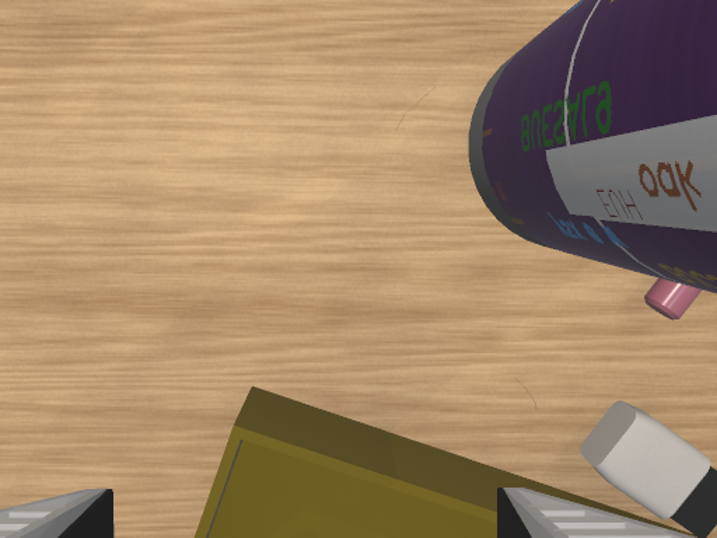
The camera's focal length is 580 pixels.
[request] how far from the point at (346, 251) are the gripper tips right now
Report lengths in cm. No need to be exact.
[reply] 7 cm, roughly.
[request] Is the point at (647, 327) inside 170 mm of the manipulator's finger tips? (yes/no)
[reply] yes
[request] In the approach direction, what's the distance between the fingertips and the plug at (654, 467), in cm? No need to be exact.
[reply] 4 cm or so.
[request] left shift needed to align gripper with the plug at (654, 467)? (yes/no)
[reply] no
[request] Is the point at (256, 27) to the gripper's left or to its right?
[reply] The point at (256, 27)? left.
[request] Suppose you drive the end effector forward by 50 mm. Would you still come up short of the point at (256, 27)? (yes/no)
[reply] no
